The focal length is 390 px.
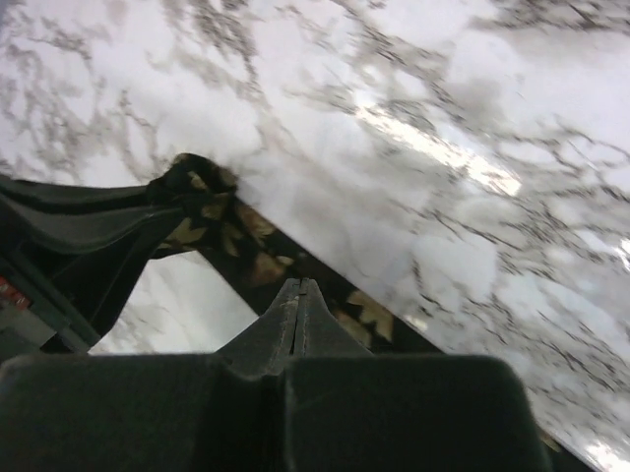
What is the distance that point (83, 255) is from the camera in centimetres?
15.6

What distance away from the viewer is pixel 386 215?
20.6cm

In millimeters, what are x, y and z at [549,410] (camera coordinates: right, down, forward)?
(103, 77, 170)

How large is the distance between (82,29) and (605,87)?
1.321 ft

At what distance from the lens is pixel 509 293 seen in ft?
0.58

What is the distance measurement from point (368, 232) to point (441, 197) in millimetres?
43

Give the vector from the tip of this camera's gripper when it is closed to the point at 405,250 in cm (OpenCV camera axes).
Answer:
(5.2, -1.3, 5.2)

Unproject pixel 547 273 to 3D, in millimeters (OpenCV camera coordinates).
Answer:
(102, 16, 170)

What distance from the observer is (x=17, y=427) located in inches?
1.20

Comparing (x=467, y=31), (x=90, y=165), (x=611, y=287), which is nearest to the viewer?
(x=611, y=287)

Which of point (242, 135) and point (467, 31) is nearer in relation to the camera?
point (467, 31)

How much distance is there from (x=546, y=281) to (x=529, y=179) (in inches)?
1.82

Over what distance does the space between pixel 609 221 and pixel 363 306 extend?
11.8 centimetres

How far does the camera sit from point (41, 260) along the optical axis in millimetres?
130

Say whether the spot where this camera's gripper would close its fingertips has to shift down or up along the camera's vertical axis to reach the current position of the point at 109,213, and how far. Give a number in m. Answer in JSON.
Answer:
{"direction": "up", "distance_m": 0.030}

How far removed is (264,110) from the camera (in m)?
0.24

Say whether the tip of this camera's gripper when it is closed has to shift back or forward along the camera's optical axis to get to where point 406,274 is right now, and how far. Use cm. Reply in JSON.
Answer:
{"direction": "forward", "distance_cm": 5.2}

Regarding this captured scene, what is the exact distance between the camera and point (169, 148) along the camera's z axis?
11.41 inches

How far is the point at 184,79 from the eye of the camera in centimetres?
28.1

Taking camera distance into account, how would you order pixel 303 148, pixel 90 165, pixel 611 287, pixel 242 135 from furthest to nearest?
pixel 90 165 > pixel 242 135 > pixel 303 148 > pixel 611 287

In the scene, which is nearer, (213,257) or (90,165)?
(213,257)

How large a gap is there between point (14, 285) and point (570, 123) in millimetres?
211

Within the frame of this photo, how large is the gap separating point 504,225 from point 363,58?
0.381 ft

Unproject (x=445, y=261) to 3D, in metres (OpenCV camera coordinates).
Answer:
(0.063, 0.011, 0.191)

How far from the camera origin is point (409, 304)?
0.20 meters

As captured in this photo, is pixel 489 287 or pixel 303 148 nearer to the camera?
pixel 489 287

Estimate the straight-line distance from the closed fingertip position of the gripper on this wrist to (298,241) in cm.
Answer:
8.7
